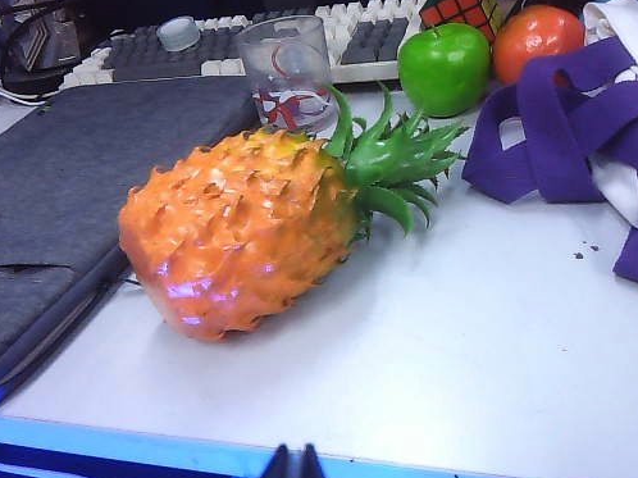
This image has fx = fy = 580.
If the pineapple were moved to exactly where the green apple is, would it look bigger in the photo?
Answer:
no
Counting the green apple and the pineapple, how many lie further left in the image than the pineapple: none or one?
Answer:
none
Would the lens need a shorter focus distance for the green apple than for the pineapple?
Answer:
no
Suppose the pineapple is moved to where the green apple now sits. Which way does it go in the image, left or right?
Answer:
right
